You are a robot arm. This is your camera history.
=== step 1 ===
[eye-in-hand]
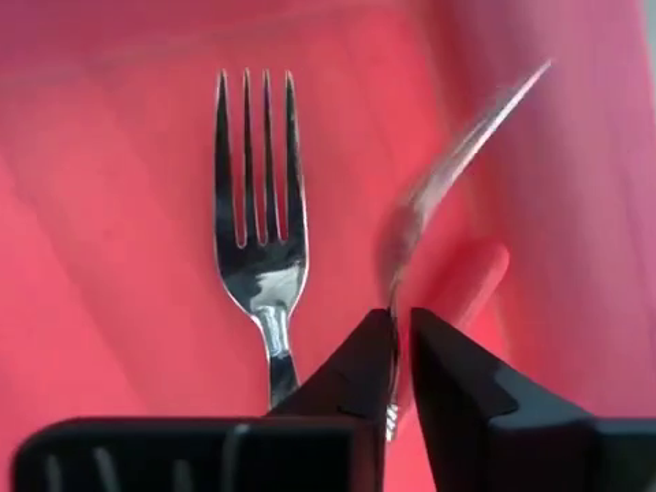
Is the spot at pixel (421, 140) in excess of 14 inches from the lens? nope
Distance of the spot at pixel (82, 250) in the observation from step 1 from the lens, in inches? ~4.8 inches
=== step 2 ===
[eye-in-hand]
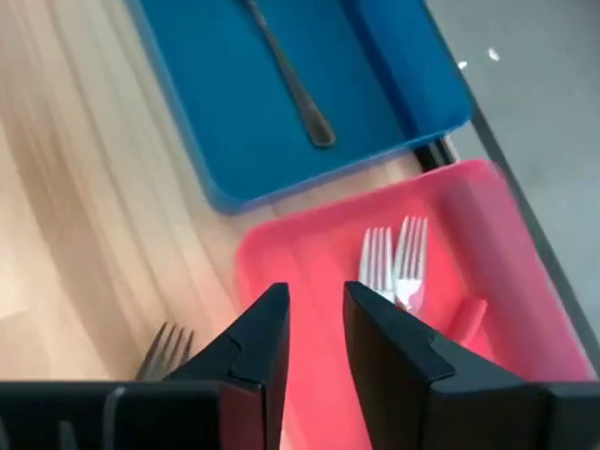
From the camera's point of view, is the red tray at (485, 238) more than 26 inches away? nope
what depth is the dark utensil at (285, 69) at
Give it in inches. ~12.2 inches
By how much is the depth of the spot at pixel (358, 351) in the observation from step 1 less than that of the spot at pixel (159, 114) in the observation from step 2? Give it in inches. 7.8 inches
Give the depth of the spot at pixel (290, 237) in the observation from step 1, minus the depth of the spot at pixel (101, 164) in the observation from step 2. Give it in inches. -4.9 inches
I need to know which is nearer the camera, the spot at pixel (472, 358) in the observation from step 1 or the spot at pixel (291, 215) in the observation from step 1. the spot at pixel (472, 358) in the observation from step 1
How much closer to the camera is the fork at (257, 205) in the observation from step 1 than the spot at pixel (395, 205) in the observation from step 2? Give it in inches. 7.1 inches
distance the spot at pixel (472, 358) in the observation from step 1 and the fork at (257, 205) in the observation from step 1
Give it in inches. ~3.0 inches
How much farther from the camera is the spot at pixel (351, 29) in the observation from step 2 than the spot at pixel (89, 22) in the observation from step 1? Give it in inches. 8.8 inches
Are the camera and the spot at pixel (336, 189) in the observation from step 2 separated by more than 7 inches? yep
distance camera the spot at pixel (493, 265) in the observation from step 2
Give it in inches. ~11.6 inches
